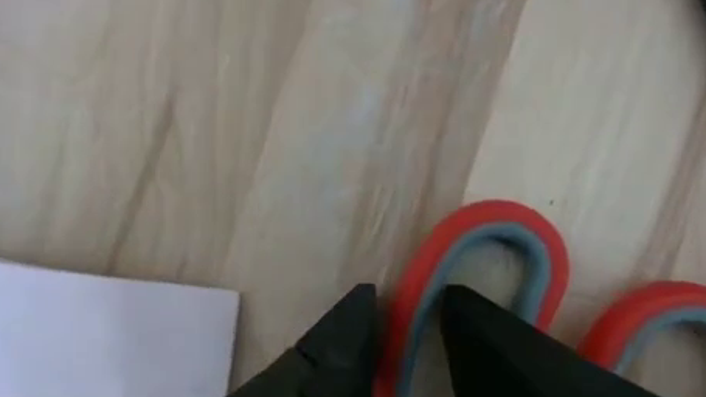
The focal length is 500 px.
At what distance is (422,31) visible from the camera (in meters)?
0.109

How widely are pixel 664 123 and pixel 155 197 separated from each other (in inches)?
4.31

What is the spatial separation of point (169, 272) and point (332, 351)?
0.054 metres

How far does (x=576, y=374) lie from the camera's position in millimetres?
64

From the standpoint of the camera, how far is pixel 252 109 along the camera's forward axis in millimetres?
112

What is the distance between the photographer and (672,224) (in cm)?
10.0

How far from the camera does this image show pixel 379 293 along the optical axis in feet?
0.341

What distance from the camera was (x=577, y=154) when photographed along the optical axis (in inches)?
4.08

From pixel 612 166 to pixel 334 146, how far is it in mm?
58

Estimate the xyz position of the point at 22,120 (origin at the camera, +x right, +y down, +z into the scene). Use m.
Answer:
(-0.076, -0.018, 0.117)

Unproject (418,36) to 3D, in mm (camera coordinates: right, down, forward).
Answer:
(14, -35, 109)

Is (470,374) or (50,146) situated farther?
(50,146)

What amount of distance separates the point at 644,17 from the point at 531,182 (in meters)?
0.042

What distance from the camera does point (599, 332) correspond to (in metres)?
0.096

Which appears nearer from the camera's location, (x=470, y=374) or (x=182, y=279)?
(x=470, y=374)

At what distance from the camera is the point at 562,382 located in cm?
6.2

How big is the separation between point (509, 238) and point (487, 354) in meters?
0.029

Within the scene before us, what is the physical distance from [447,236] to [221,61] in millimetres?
63

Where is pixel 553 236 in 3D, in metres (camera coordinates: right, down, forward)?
(0.040, 0.008, 0.098)

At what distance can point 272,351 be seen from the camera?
106 mm
